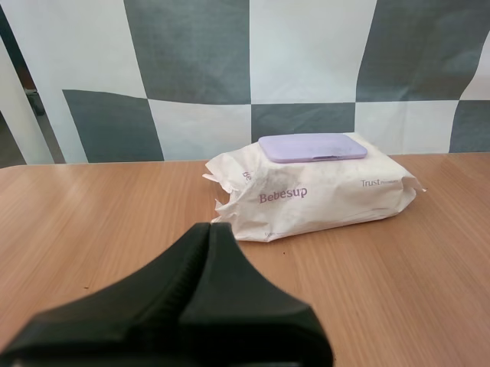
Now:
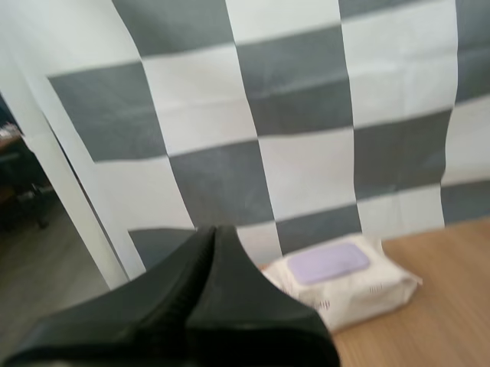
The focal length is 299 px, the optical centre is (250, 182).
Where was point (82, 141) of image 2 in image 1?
out of view
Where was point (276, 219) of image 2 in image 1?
[253, 102]
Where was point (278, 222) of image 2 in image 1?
[254, 106]
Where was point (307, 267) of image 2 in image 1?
[284, 147]
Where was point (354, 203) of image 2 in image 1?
[353, 101]
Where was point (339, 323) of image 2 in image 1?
[312, 220]
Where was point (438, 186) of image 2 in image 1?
[456, 98]
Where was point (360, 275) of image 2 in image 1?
[353, 164]
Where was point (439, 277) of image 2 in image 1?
[440, 196]
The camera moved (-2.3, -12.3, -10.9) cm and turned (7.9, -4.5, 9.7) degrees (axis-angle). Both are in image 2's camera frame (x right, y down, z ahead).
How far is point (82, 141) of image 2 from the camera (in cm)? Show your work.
Match in image 1: out of view, so can't triangulate
Estimated depth: about 48.5 cm
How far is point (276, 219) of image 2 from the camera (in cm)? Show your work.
Match in image 1: (253, 102)
Lens distortion: small
With the camera's turn undone = (253, 102) rotated by (-7.9, 4.5, -9.7) degrees = (266, 143)
Shift in y = 143 - 219 = -76 px
Pixels from centre = 143 - 182 = -39 px
Depth = (focal length * move down - pixels from centre * move ahead) / shift = (299 * (-12.3) - (-39) * (-10.9)) / (-76) = (-3677.7 - 425.1) / (-76) = -4102.8 / (-76) = 54.0 cm
